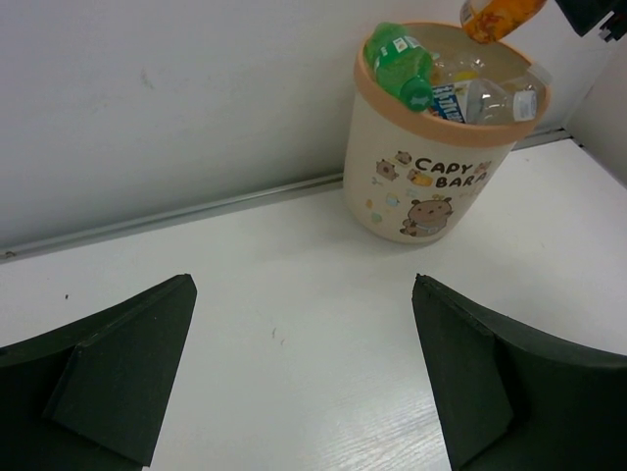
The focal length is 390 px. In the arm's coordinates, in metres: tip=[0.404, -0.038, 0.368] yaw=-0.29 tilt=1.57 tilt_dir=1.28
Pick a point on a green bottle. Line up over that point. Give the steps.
Green bottle: at (402, 64)
Where the gripper would land: (289, 461)
Gap right in the picture ≈ 0.105 m
Gap up in the picture ≈ 0.327 m
Picture right, in the arm's axes = (cos(yaw), sin(yaw)) = (cos(-0.29), sin(-0.29)) = (0.958, -0.286)
Picture up, in the arm's axes = (-sin(yaw), cos(yaw)) = (0.286, 0.958)
Move = gap right × picture right + gap up × picture up = 0.105 × (0.958, -0.286) + 0.327 × (0.286, 0.958) = (0.194, 0.283) m
New position = tip + move = (0.404, -0.038) + (0.194, 0.283) = (0.598, 0.245) m
Length of the move = √(0.194² + 0.283²) = 0.343 m
Lined up before the move (within 0.02 m)? 0.343 ≥ 0.02, so no
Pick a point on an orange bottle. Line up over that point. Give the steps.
Orange bottle: at (488, 20)
Where the gripper would land: (289, 461)
Gap right in the picture ≈ 0.192 m
Gap up in the picture ≈ 0.350 m
Picture right, in the arm's axes = (cos(yaw), sin(yaw)) = (cos(-0.29), sin(-0.29)) = (0.958, -0.286)
Picture up, in the arm's axes = (-sin(yaw), cos(yaw)) = (0.286, 0.958)
Move = gap right × picture right + gap up × picture up = 0.192 × (0.958, -0.286) + 0.350 × (0.286, 0.958) = (0.284, 0.280) m
New position = tip + move = (0.404, -0.038) + (0.284, 0.280) = (0.688, 0.242) m
Length of the move = √(0.284² + 0.280²) = 0.399 m
Lined up before the move (within 0.02 m)? 0.399 ≥ 0.02, so no
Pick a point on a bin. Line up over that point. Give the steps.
Bin: at (416, 167)
Where the gripper would land: (289, 461)
Gap right in the picture ≈ 0.145 m
Gap up in the picture ≈ 0.292 m
Picture right, in the arm's axes = (cos(yaw), sin(yaw)) = (cos(-0.29), sin(-0.29)) = (0.958, -0.286)
Picture up, in the arm's axes = (-sin(yaw), cos(yaw)) = (0.286, 0.958)
Move = gap right × picture right + gap up × picture up = 0.145 × (0.958, -0.286) + 0.292 × (0.286, 0.958) = (0.222, 0.238) m
New position = tip + move = (0.404, -0.038) + (0.222, 0.238) = (0.626, 0.200) m
Length of the move = √(0.222² + 0.238²) = 0.325 m
Lined up before the move (within 0.02 m)? 0.325 ≥ 0.02, so no
